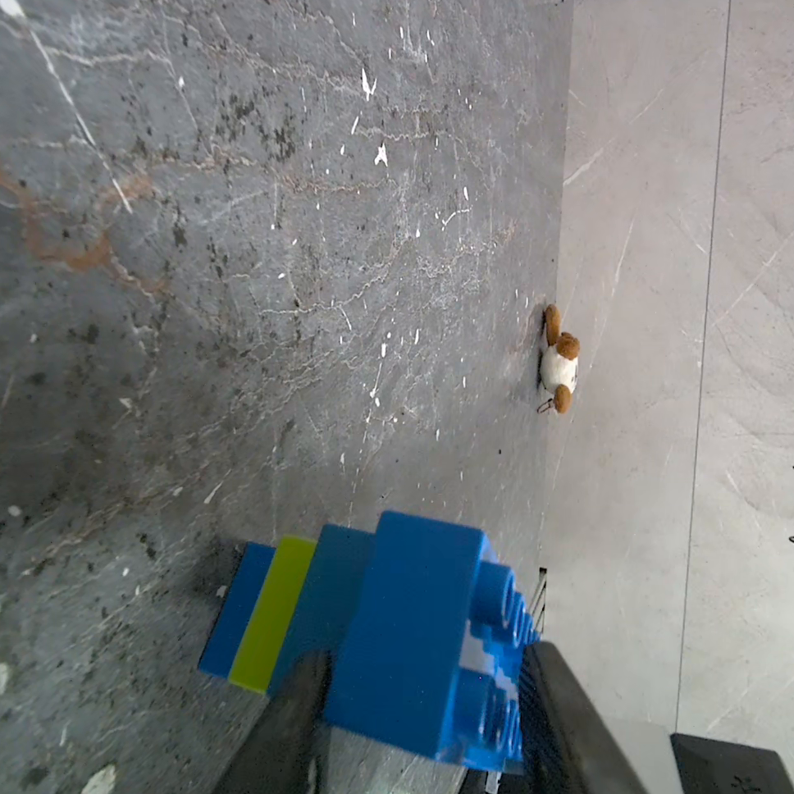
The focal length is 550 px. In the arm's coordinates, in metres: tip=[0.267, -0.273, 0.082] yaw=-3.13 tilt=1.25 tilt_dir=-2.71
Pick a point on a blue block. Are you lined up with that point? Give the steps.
Blue block: at (399, 636)
Where the gripper would land if lowered straight down: (427, 684)
Gap right in the picture: about 0.000 m
Gap up in the picture: about 0.007 m
Picture right, in the arm's axes = (cos(yaw), sin(yaw)) = (cos(-3.13), sin(-3.13)) = (-1.000, -0.012)
Picture up, in the arm's axes = (-sin(yaw), cos(yaw)) = (0.012, -1.000)
Move = gap right * picture right + gap up * picture up = 0.000 * (-1.000, -0.012) + 0.007 * (0.012, -1.000) = (0.000, -0.007) m
New position = tip + move = (0.267, -0.273) + (0.000, -0.007) = (0.267, -0.280) m
Length of the move = sqrt(0.000^2 + (-0.007)^2) = 0.007 m
Lined up (within 0.02 m)? 0.007 < 0.02, so yes
